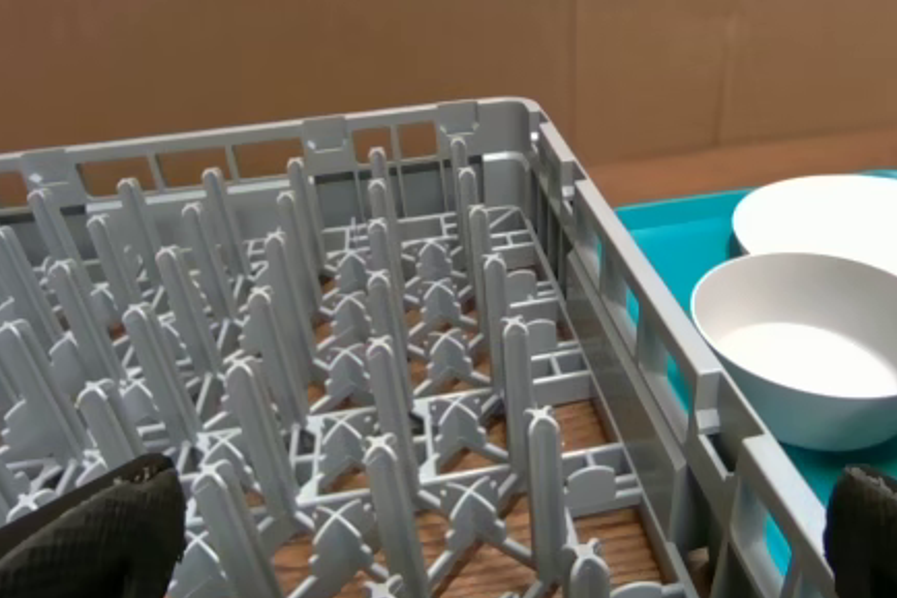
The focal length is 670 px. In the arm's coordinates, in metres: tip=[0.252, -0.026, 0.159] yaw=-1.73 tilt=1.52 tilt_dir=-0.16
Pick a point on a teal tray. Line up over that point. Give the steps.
Teal tray: pixel (678, 228)
Spot straight below the gripper: below the picture
Offset right in the picture ~ 0.120 m
Offset up in the picture ~ 0.387 m
Picture right, in the arm's axes = (cos(yaw), sin(yaw)) = (cos(-1.73), sin(-1.73)) = (-0.159, -0.987)
Picture up, in the arm's axes = (-sin(yaw), cos(yaw)) = (0.987, -0.159)
Move = offset right * picture right + offset up * picture up = 0.120 * (-0.159, -0.987) + 0.387 * (0.987, -0.159) = (0.363, -0.180) m
Goal = tip + move = (0.252, -0.026) + (0.363, -0.180) = (0.615, -0.206) m
Length of the move = sqrt(0.363**2 + (-0.180)**2) = 0.405 m
Already lined up (within 0.02 m)? 0.405 >= 0.02, so no
